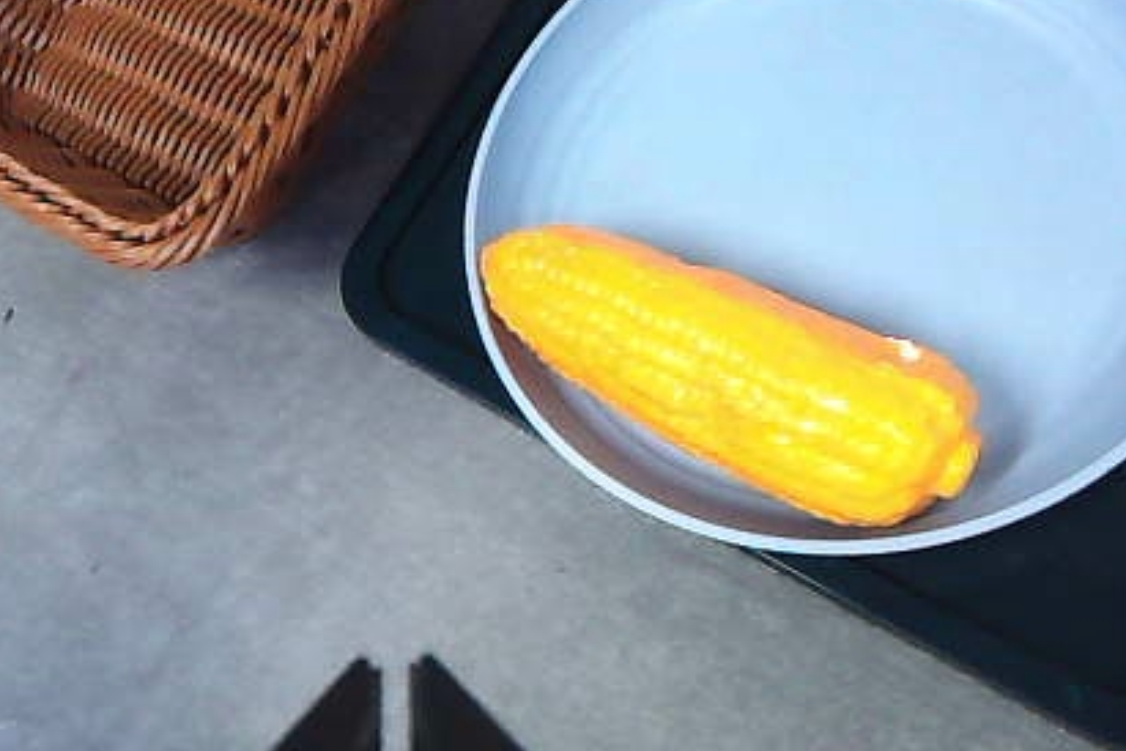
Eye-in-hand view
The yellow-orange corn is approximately 46 mm in width.
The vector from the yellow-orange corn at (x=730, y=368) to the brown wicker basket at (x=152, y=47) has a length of 261 mm.
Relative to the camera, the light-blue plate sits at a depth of 351 mm.
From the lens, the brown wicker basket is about 457 mm away.
